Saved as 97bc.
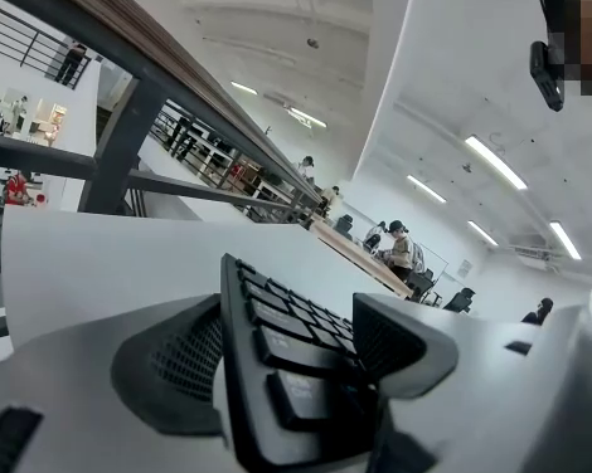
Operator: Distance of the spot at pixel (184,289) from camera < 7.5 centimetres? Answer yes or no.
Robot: No.
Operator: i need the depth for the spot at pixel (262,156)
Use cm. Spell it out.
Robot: Fifty-three centimetres.
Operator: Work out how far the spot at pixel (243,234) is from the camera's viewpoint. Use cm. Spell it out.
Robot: Forty-one centimetres.
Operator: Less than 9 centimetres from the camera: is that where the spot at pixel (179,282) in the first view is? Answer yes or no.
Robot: No.
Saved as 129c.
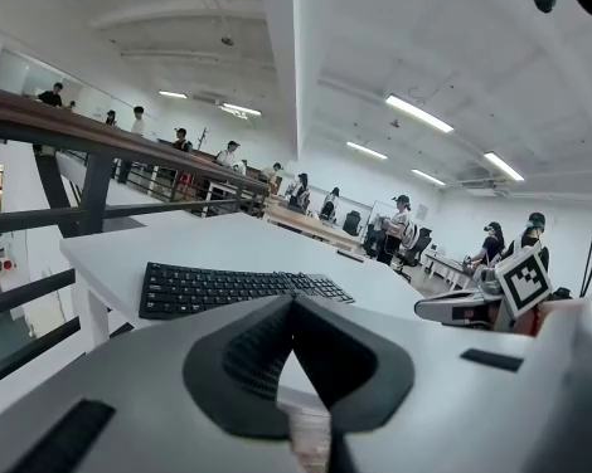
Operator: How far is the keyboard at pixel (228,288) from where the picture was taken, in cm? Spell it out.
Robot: Thirty-one centimetres.
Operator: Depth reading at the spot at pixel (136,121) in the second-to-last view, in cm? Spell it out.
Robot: Eighteen centimetres.
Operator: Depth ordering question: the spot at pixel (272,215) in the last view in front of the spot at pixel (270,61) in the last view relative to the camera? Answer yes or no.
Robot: Yes.
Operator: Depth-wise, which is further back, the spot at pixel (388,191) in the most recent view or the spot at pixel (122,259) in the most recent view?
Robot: The spot at pixel (388,191) in the most recent view.
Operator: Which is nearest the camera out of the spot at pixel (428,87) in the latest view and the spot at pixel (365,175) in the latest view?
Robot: The spot at pixel (428,87) in the latest view.
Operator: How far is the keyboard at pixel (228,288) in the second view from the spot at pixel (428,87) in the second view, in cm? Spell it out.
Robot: Three hundred ninety-nine centimetres.
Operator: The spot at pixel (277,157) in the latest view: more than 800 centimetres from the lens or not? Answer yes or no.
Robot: No.
